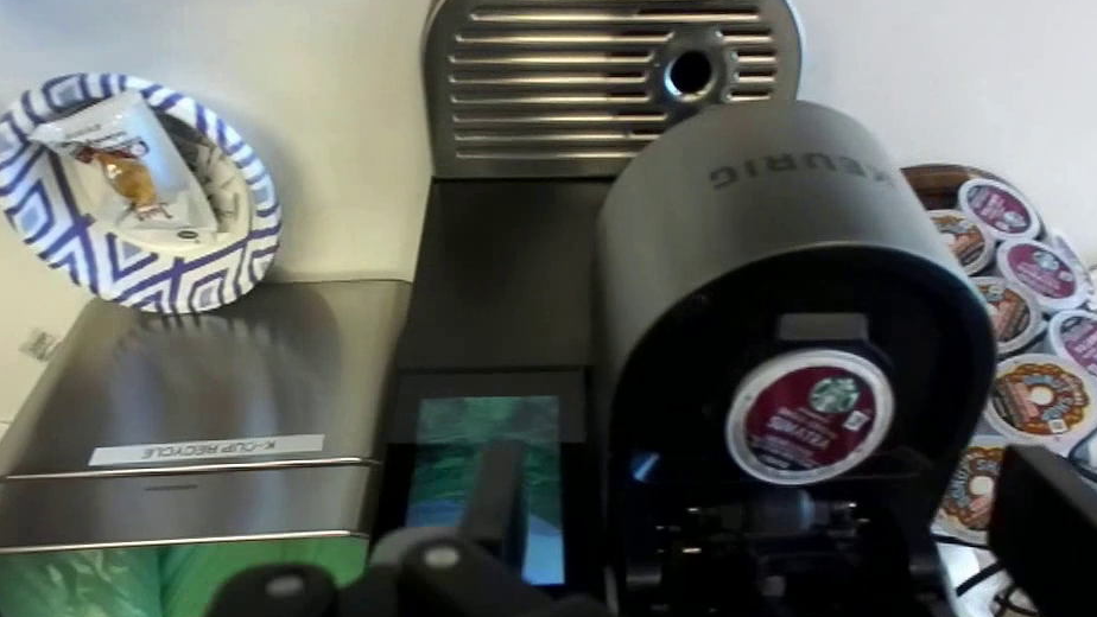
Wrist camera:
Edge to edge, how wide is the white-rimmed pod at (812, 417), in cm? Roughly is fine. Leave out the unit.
5

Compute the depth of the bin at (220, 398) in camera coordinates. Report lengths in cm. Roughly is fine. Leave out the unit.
49

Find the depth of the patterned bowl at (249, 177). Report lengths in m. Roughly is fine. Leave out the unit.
0.49

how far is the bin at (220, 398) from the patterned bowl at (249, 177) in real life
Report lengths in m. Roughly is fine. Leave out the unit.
0.13

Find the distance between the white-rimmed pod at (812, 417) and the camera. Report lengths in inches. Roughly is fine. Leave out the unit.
10

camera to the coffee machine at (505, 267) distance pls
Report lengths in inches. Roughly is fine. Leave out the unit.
17

